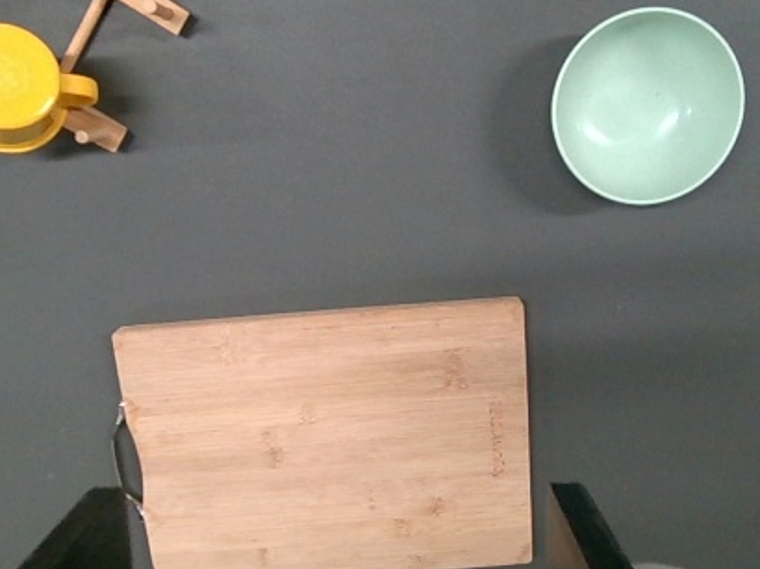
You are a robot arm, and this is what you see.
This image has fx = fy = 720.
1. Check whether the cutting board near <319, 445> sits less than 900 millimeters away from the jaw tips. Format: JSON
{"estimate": true}
